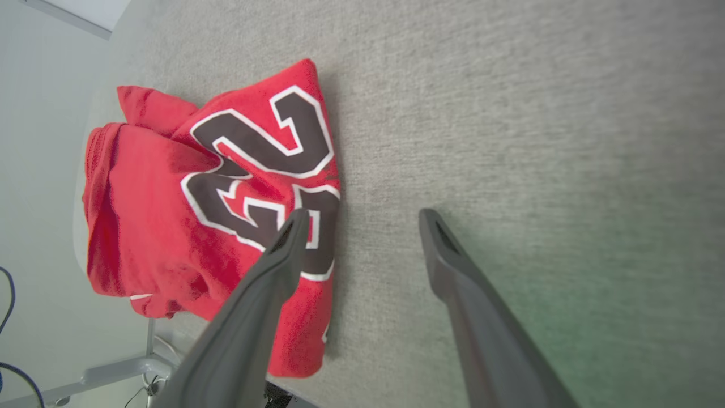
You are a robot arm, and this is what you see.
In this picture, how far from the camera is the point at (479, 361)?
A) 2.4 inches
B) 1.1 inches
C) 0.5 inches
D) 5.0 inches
A) 2.4 inches
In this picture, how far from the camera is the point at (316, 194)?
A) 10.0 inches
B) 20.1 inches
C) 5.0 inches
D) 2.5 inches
C) 5.0 inches
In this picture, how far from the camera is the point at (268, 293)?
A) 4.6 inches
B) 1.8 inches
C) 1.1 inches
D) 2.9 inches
D) 2.9 inches
